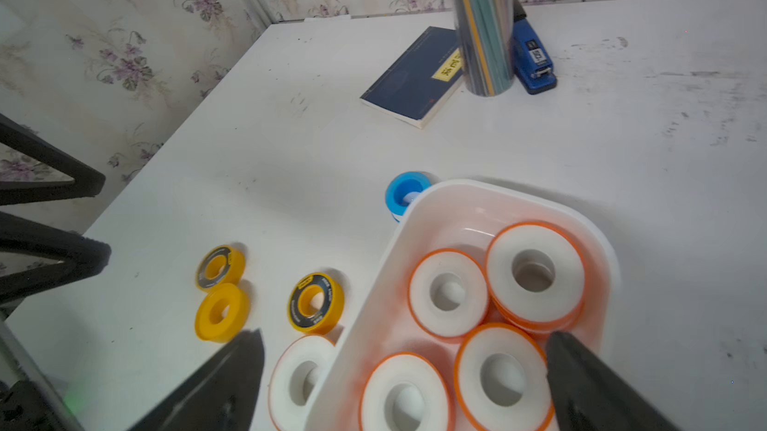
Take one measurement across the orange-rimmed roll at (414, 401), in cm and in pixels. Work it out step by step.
Physical size ≈ 7.1 cm
Endpoints: (360, 401), (452, 401)
Apparent size = 452 - 360 = 92 px
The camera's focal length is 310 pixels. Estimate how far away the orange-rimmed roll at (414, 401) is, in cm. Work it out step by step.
Distance = focal length × physical size / apparent size = 310 × 7.1 / 92 = 23.9 cm
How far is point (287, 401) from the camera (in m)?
0.26
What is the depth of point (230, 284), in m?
0.35
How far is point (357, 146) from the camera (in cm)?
44.3
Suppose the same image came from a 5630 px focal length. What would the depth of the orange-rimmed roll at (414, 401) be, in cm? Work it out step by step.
Distance = focal length × physical size / apparent size = 5630 × 7.1 / 92 = 434.5 cm
